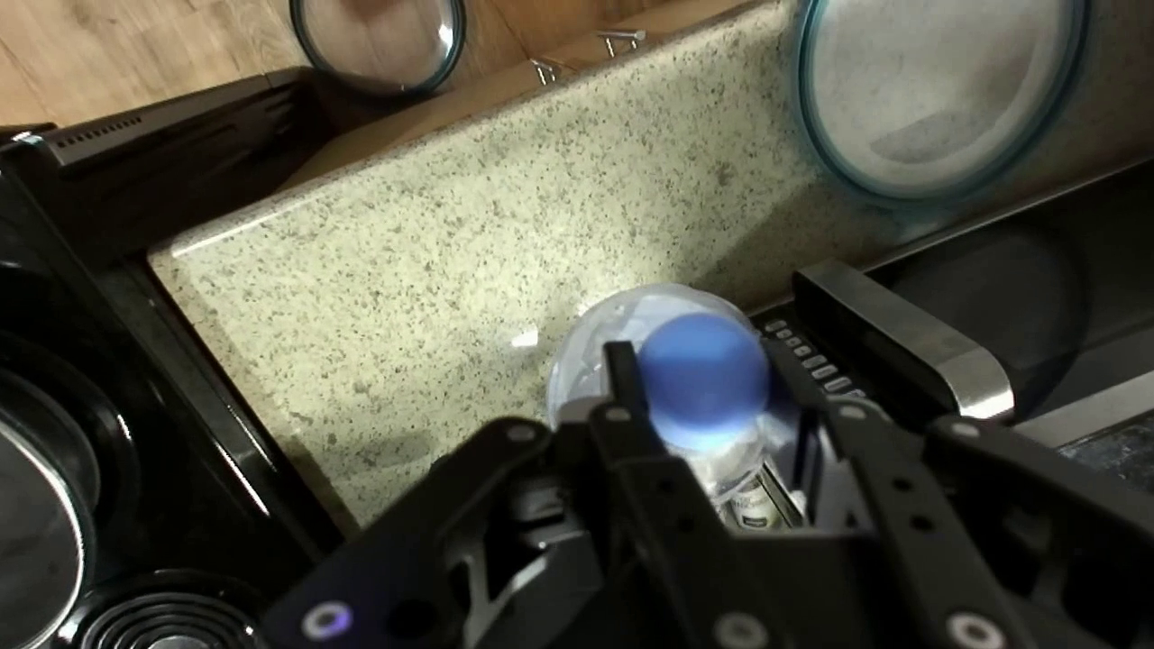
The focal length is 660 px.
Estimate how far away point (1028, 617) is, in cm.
7.8
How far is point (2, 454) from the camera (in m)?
0.407
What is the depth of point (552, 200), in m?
0.534
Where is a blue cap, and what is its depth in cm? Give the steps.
Location: (703, 361)
Edge pixels: (693, 314), (720, 444)
Size in the image = √((720 − 693)² + (444 − 314)²) = 133 px
Real size ≈ 3.3 cm
Depth = focal length × real size / size in the image = 660 × 3.3 / 133 = 16.4 cm
